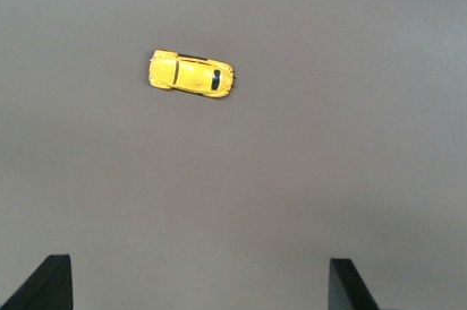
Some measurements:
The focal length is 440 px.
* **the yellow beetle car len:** 105 mm
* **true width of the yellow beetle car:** 42 mm
